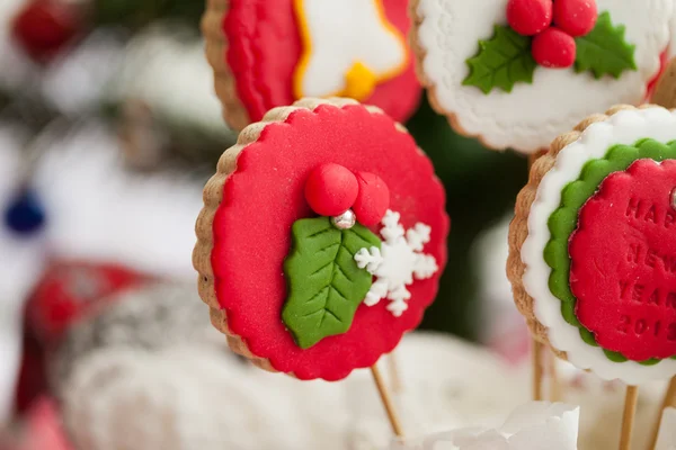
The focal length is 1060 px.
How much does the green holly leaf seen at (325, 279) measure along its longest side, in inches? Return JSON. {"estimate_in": 1.2}
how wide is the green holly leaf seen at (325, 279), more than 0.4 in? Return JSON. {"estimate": true}
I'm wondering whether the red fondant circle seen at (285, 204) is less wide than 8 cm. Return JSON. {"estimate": true}
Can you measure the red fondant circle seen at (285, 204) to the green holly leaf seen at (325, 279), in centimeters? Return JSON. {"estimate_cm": 2.1}
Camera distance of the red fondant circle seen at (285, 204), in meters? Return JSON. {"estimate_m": 0.251}
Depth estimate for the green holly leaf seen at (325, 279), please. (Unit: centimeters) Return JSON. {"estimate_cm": 25.6}
